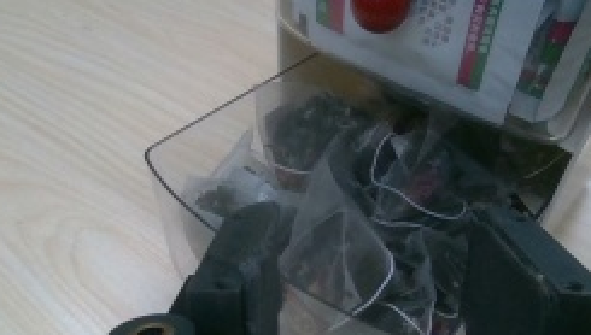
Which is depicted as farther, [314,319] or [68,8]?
[68,8]

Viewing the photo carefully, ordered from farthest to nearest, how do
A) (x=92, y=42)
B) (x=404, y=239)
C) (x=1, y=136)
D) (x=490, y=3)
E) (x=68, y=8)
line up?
1. (x=68, y=8)
2. (x=92, y=42)
3. (x=1, y=136)
4. (x=404, y=239)
5. (x=490, y=3)

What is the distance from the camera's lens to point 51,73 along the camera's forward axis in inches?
14.92

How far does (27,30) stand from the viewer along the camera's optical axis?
0.425m

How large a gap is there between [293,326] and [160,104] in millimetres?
229

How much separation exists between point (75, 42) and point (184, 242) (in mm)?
285

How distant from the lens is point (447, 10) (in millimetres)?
149

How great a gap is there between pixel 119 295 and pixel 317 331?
0.123 meters

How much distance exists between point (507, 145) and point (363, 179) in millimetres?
56

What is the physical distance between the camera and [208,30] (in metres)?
0.429

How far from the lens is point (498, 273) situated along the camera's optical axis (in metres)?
0.084

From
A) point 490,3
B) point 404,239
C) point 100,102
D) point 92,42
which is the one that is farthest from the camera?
point 92,42

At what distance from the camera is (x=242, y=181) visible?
0.192 metres

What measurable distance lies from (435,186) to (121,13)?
346 mm

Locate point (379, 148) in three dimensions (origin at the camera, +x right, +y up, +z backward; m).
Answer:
(0.034, 0.007, -0.207)

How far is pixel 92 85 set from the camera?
0.368 meters

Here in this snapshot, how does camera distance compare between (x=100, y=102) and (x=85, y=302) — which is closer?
(x=85, y=302)

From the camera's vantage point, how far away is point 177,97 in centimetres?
35.8

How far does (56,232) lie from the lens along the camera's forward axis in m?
0.268

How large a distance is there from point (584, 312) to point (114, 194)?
260mm

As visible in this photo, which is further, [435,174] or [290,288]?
[435,174]

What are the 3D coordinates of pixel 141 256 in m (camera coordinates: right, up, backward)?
(-0.074, -0.044, -0.256)

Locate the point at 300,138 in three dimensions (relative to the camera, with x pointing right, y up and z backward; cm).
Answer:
(0.2, 1.2, -22.8)
